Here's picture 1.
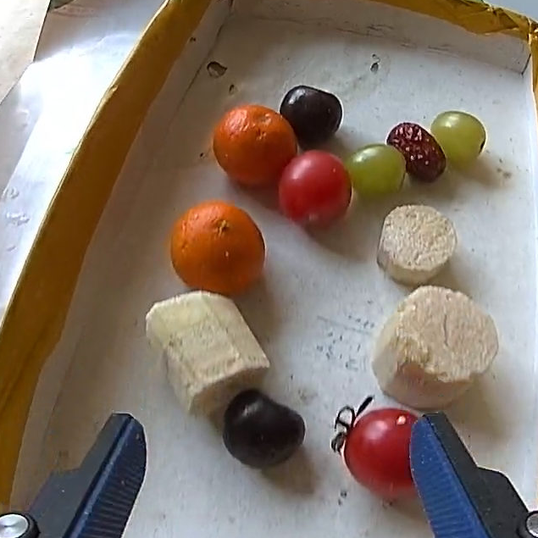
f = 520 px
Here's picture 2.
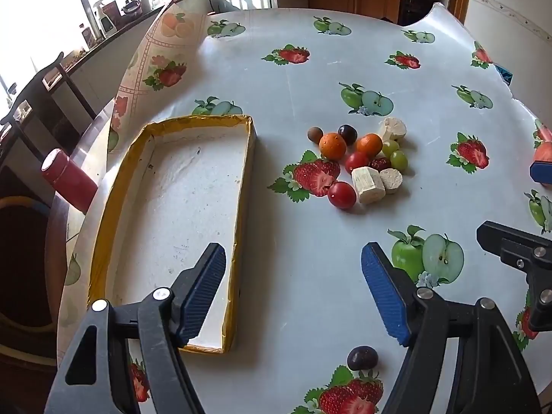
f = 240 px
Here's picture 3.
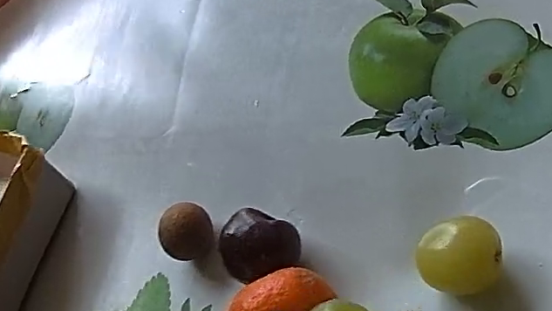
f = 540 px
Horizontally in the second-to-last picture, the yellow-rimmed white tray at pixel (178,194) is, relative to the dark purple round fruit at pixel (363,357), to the left.
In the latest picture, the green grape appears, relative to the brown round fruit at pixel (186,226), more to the right.
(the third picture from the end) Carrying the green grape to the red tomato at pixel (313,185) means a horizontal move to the left in the frame.
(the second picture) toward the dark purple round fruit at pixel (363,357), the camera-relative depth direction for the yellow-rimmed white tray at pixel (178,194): closer
